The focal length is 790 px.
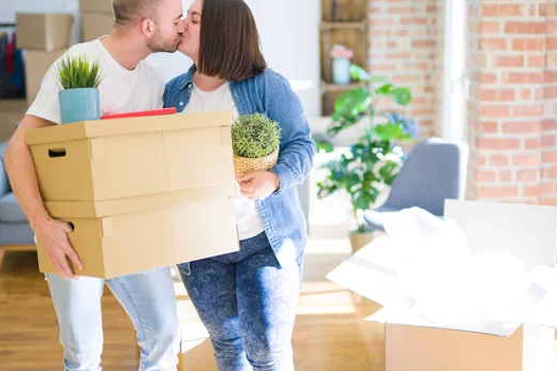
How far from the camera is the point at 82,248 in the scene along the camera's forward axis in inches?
65.7

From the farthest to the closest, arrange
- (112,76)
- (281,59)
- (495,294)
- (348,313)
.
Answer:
(281,59)
(348,313)
(112,76)
(495,294)

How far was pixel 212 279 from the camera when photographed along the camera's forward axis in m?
2.04

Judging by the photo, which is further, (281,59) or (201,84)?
(281,59)

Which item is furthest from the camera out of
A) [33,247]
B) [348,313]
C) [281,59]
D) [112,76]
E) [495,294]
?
[281,59]

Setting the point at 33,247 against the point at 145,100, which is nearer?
the point at 145,100

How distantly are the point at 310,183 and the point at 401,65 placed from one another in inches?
52.7

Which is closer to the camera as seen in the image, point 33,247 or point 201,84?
point 201,84

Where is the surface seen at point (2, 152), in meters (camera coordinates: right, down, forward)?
(-1.79, -0.22, 5.08)

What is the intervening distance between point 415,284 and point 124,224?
63 centimetres

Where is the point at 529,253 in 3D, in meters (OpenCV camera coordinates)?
(0.63, 0.17, 1.97)

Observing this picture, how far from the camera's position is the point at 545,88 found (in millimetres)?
3854

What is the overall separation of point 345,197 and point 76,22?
2.53 m

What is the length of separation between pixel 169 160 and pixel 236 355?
70cm

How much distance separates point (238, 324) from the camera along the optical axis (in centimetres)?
209

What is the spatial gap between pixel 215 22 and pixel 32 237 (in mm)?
3140

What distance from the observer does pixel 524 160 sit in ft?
12.7

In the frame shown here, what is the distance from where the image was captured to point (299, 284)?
6.89ft

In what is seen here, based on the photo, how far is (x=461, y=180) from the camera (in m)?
4.01

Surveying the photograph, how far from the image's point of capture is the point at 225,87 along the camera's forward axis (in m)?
2.05

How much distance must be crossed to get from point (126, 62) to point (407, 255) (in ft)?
2.77

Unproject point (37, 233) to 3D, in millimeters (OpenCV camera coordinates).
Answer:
(-539, 108, 1756)

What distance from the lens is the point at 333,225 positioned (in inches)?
226
